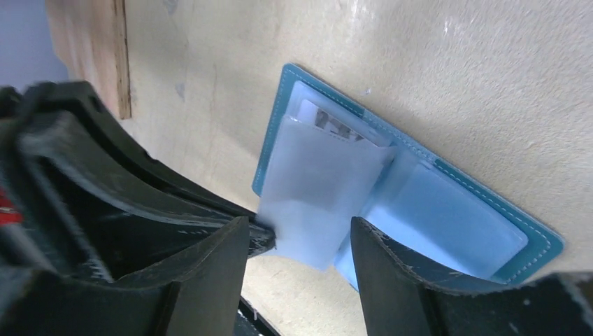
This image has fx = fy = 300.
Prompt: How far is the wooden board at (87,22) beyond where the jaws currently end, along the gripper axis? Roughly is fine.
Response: 0.27 meters

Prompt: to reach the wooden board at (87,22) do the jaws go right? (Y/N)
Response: N

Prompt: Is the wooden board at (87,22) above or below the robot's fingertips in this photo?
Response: above

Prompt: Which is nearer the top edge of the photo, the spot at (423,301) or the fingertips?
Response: the fingertips

